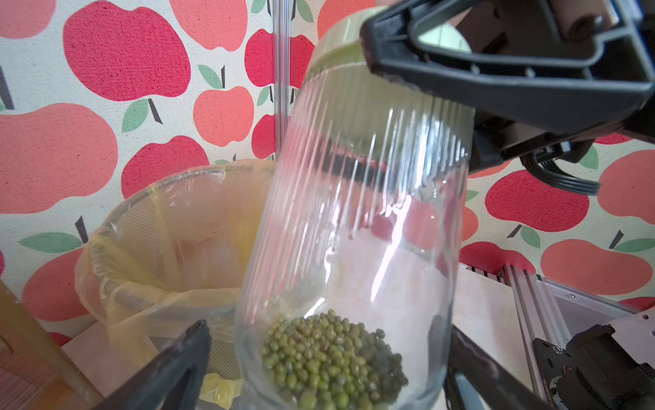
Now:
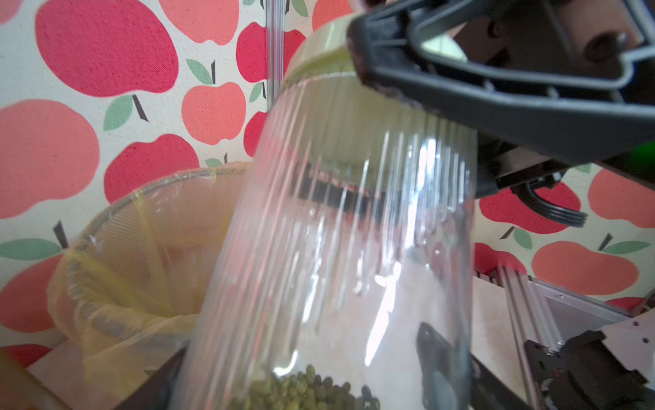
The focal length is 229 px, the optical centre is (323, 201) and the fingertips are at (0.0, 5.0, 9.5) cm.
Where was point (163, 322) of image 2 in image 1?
[179, 295]
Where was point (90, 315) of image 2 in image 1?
[113, 289]
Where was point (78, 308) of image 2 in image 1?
[103, 284]
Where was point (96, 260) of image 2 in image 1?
[117, 246]
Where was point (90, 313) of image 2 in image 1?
[113, 288]
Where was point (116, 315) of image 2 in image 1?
[136, 290]
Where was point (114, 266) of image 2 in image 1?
[132, 252]
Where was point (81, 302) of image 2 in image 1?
[105, 279]
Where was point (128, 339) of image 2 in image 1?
[148, 309]
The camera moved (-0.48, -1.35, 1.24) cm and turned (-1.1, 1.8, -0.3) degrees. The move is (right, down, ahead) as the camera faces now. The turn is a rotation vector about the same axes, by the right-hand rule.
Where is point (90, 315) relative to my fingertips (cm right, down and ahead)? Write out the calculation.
Same point in image 1: (113, 289)
Lens distortion: small, but non-square pixels can throw off triangulation
Depth ~ 15.1 cm
Right of the camera ~ -15.4 cm
Down from the camera ~ 7.1 cm
From the fingertips = (right, down, depth) - fingertips = (-15.4, 7.1, 15.1) - (0.0, 5.0, 9.5) = (-15.4, 2.1, 5.6) cm
If I closed now, would that point be between the fingertips? no
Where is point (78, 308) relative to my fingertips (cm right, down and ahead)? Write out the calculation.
Same point in image 1: (103, 284)
Lens distortion: small
Without the rotation = (103, 284) rotated by (1.1, -1.8, 0.3) degrees = (90, 280)
Disparity in y = 280 - 308 = -28 px
Pixels from centre = 280 - 201 = 79 px
Depth = (focal length * move down - pixels from centre * move ahead) / disparity = (229 * (-1.35) - 79 * 1.24) / (-28) = (-309.15 - 97.96) / (-28) = -407.11 / (-28) = 14.5 cm
Right of the camera ~ -15.5 cm
Down from the camera ~ 6.4 cm
From the fingertips = (right, down, depth) - fingertips = (-15.5, 6.4, 14.5) - (0.0, 5.0, 9.5) = (-15.5, 1.4, 5.0) cm
If I closed now, would that point be between the fingertips? no
